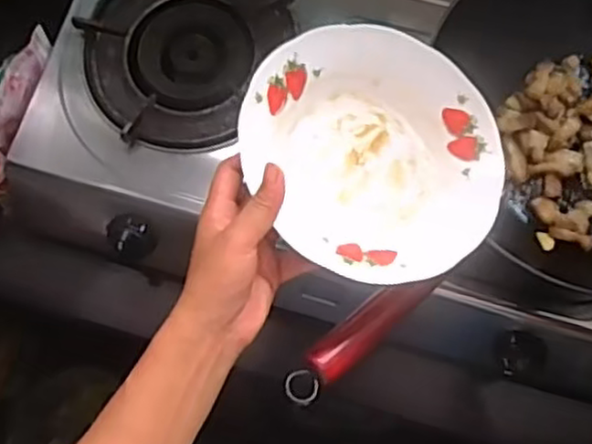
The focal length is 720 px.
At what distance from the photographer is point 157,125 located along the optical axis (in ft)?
2.548

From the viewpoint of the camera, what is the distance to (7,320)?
4.331 ft

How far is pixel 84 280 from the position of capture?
1.354 m

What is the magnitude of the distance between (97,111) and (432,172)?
401 millimetres

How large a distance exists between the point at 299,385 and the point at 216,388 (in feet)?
0.287

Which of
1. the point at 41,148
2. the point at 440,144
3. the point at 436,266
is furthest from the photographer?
the point at 41,148

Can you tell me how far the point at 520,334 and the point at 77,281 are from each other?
34.85 inches

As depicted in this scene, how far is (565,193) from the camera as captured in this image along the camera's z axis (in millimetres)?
710

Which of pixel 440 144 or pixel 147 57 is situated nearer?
pixel 440 144

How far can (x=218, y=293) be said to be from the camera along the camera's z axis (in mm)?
464

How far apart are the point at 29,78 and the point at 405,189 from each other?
17.95 inches

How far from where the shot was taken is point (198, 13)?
0.824 meters

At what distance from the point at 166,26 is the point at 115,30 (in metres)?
0.057

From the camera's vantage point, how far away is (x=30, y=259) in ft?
4.251

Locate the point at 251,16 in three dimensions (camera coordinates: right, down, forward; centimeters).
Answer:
(-4.9, -22.8, 80.6)

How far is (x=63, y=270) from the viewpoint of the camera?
52.57 inches

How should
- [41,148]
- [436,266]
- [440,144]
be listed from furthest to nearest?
1. [41,148]
2. [440,144]
3. [436,266]

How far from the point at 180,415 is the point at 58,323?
97.4 centimetres

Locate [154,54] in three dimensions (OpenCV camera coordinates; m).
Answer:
(-0.159, -0.189, 0.817)

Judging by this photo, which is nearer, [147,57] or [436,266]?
[436,266]

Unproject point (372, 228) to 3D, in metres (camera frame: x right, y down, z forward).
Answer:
(0.056, 0.005, 0.530)

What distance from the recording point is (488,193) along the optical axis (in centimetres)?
53.6
